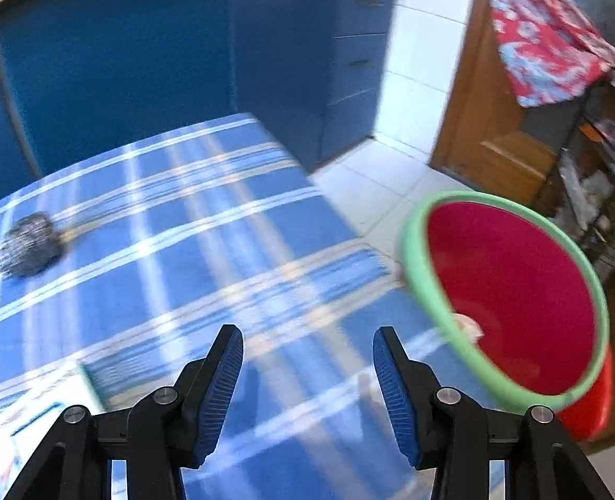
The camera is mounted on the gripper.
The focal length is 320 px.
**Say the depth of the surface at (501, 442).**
I'd estimate 6.0 centimetres.

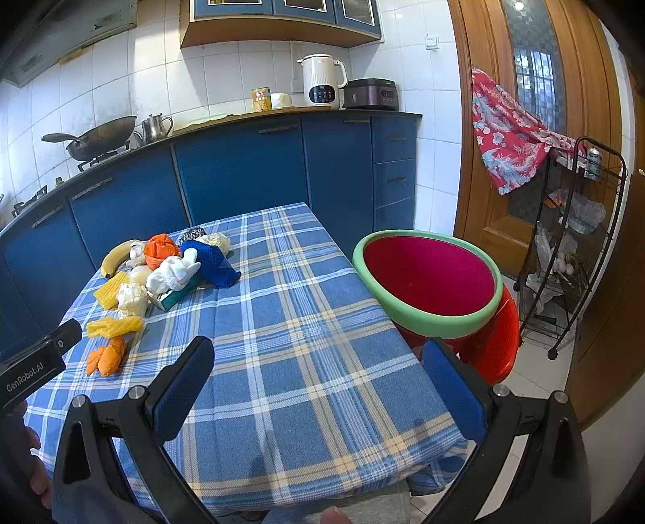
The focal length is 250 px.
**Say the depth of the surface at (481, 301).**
I'd estimate 36.0 centimetres.

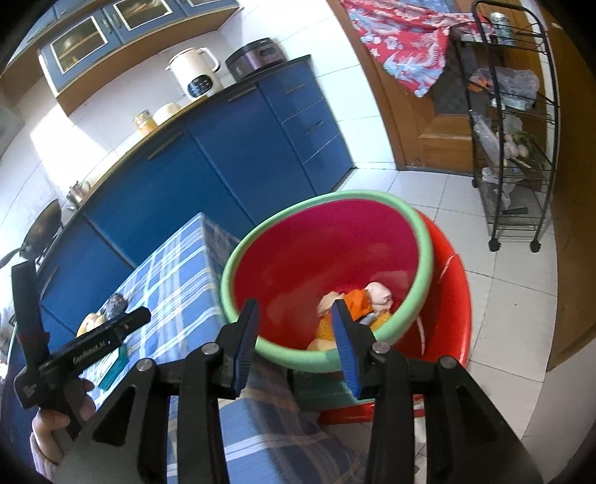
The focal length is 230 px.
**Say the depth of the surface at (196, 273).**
I'd estimate 31.2 centimetres.

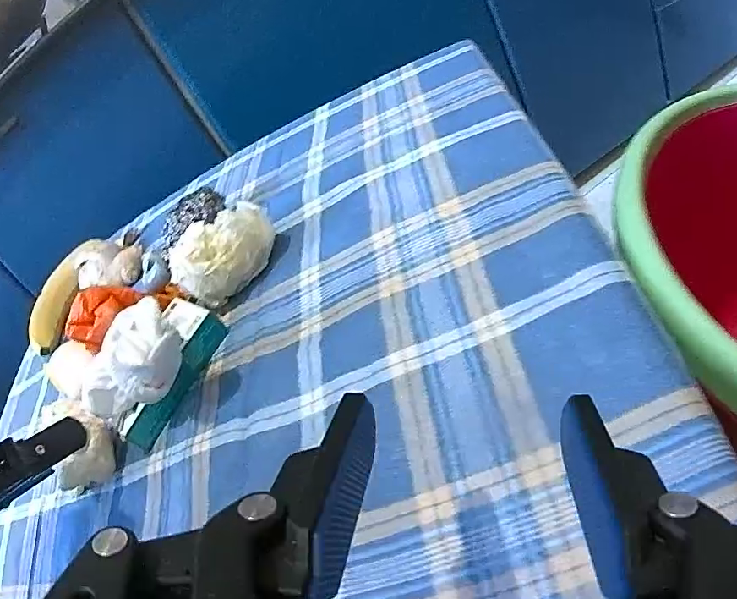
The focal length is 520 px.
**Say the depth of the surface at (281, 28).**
I'd estimate 63.6 centimetres.

